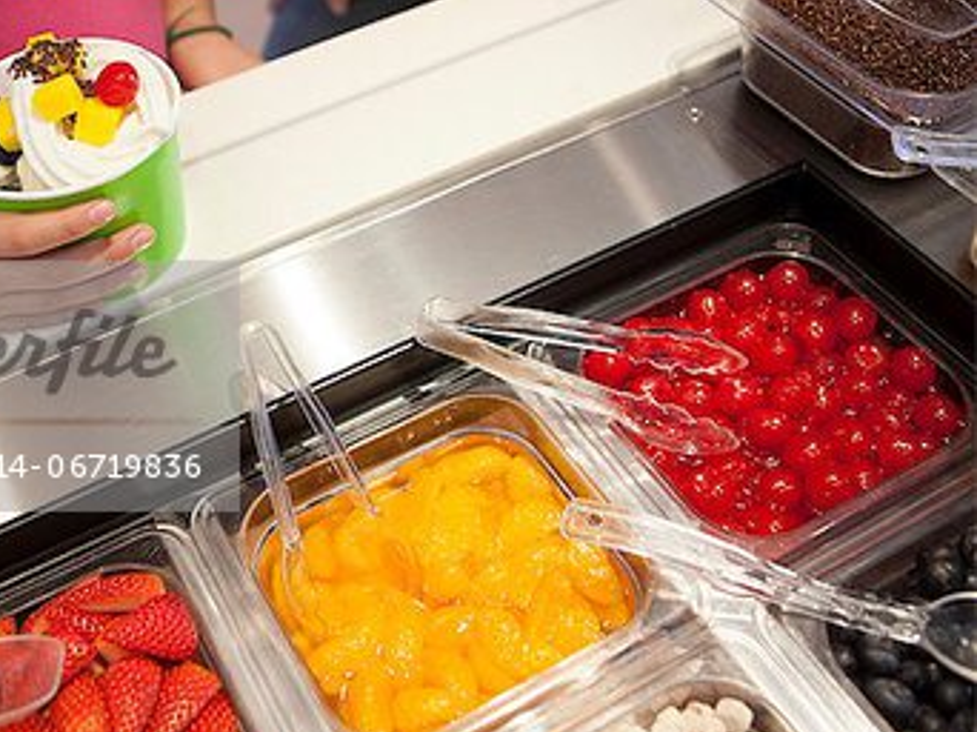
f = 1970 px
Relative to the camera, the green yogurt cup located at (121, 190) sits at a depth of 78.1 cm.
